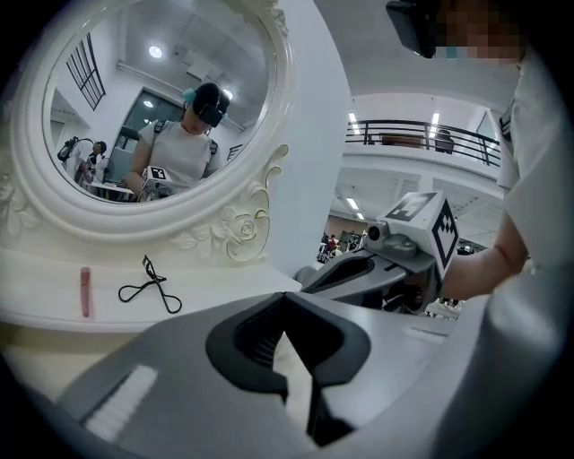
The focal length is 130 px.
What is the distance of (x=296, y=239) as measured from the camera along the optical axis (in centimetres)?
53.9

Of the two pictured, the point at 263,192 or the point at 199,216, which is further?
the point at 263,192

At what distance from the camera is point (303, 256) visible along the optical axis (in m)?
0.64

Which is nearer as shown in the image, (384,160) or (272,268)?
(272,268)

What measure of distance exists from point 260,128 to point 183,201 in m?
0.23

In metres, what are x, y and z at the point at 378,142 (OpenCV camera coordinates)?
(2.052, -1.874, 2.318)

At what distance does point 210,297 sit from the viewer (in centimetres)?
17.7

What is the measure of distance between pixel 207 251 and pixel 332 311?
24.7 cm

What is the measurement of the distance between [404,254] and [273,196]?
1.035 feet

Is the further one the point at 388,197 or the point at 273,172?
the point at 388,197

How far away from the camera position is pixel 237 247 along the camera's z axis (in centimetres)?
29.1

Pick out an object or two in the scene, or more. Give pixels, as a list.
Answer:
- oval mirror [152, 108]

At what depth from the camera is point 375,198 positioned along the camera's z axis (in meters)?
3.29

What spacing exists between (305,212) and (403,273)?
0.46m

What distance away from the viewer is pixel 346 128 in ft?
2.37

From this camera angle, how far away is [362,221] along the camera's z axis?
4.10 m

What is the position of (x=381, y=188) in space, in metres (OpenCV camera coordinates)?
(2.340, -0.935, 2.777)

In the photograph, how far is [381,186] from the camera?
2.72 metres
